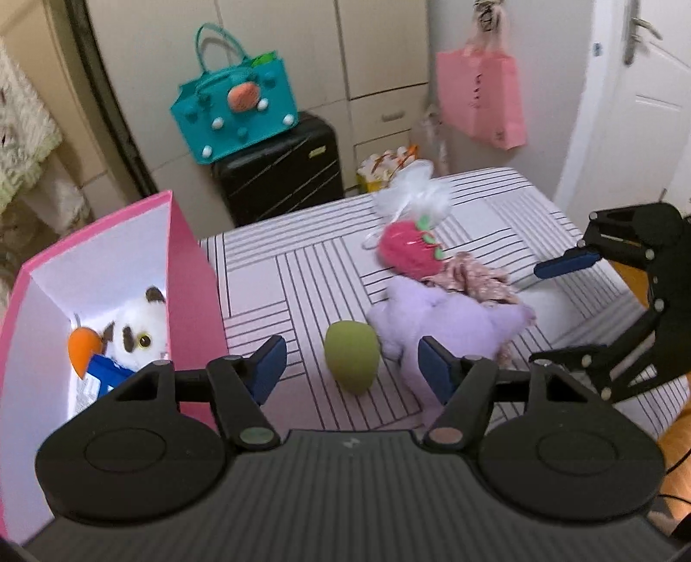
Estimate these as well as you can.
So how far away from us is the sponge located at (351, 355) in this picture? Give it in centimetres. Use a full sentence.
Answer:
Relative to the camera, the sponge located at (351, 355) sits at a depth of 22 cm.
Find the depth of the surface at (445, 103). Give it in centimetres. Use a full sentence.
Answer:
The z-distance from the camera to the surface at (445, 103) is 92 cm.
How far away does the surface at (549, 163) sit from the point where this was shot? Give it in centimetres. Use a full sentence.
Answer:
The scene depth at the surface at (549, 163) is 72 cm.
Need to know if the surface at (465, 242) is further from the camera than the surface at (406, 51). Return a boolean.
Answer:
false
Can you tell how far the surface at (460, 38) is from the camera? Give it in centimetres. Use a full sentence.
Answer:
The z-distance from the camera to the surface at (460, 38) is 81 cm.
